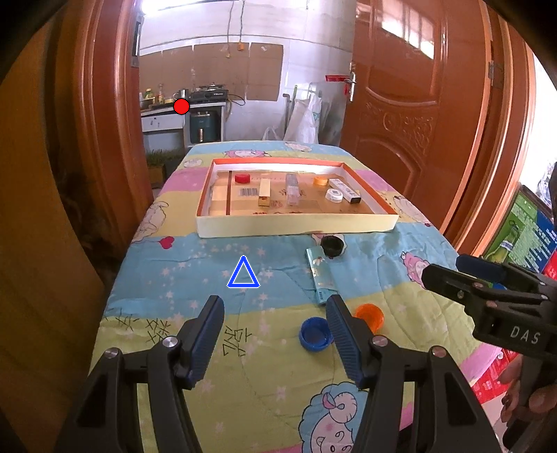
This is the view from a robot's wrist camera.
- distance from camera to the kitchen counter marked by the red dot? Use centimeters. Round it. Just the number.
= 130
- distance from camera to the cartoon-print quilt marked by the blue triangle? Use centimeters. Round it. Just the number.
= 23
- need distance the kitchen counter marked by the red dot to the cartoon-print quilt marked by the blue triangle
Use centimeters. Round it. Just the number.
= 169
